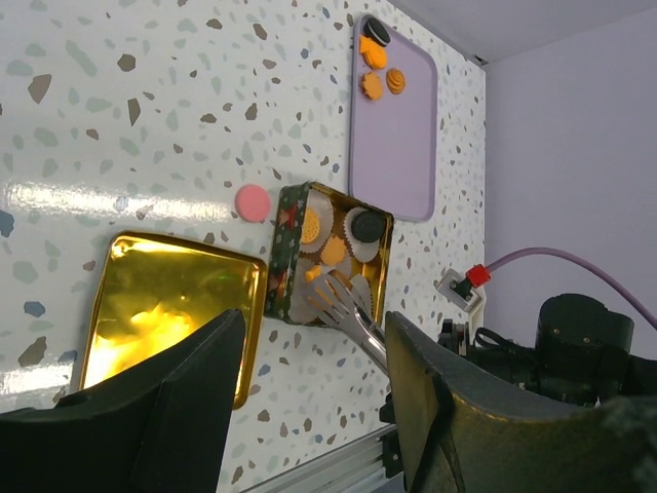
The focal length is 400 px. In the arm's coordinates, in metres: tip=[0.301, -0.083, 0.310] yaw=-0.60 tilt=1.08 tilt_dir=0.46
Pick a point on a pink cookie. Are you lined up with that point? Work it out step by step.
Pink cookie: pixel (252, 199)
Going straight down, the gripper lands at: (103, 283)
Offset right in the image: about 0.157 m
Offset up in the image: about 0.095 m
Image right, in the arm's axes = (cos(yaw), sin(yaw)) = (cos(-0.60), sin(-0.60)) = (0.825, -0.565)
Image up, in the arm's axes = (-sin(yaw), cos(yaw)) = (0.565, 0.825)
Move = offset right * image right + offset up * image up = 0.157 * (0.825, -0.565) + 0.095 * (0.565, 0.825) = (0.183, -0.010) m
New position = tip + move = (0.301, -0.083) + (0.183, -0.010) = (0.484, -0.093) m
Length of the move = sqrt(0.183^2 + (-0.010)^2) = 0.183 m
Lined up (within 0.02 m)? 0.183 >= 0.02, so no
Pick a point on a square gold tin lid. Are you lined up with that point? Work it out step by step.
Square gold tin lid: pixel (165, 285)
Going straight down, the gripper lands at: (103, 283)
Offset right in the image: about 0.059 m
Offset up in the image: about -0.003 m
Image right, in the arm's axes = (cos(yaw), sin(yaw)) = (cos(-0.60), sin(-0.60)) = (0.825, -0.565)
Image up, in the arm's axes = (-sin(yaw), cos(yaw)) = (0.565, 0.825)
Move = offset right * image right + offset up * image up = 0.059 * (0.825, -0.565) + (-0.003) * (0.565, 0.825) = (0.047, -0.036) m
New position = tip + move = (0.301, -0.083) + (0.047, -0.036) = (0.348, -0.119) m
Length of the move = sqrt(0.047^2 + (-0.036)^2) = 0.059 m
Lined up (within 0.02 m)? 0.059 >= 0.02, so no
